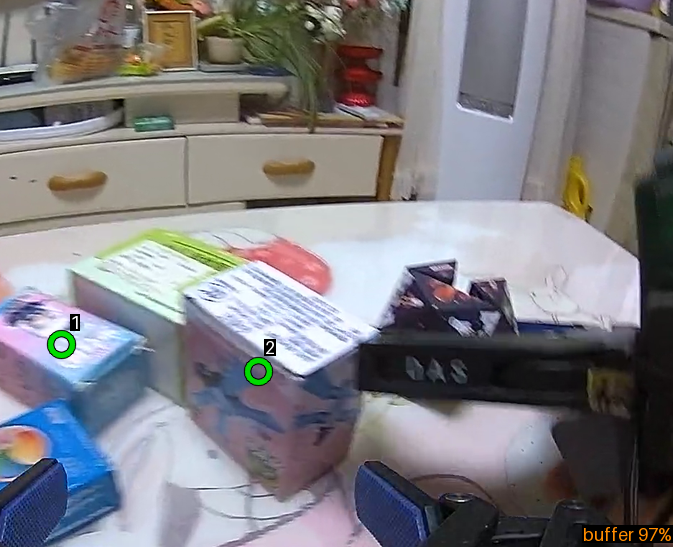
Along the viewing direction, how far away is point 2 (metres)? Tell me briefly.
In this image, the depth of point 2 is roughly 0.2 meters.
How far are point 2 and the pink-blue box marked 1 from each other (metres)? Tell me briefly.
A string stretched from point 2 to the pink-blue box marked 1 would measure 0.1 meters.
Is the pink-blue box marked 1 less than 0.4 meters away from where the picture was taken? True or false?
true
